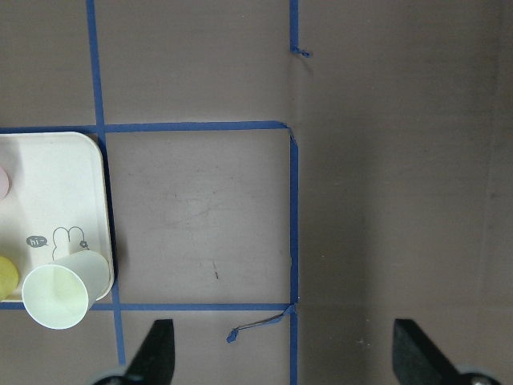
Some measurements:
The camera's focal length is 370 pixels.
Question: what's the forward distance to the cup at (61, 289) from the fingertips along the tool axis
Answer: 303 millimeters.

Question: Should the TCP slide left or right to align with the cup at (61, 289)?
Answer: Left.

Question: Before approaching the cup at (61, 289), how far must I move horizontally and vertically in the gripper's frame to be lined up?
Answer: Left by 267 millimeters and down by 99 millimeters.

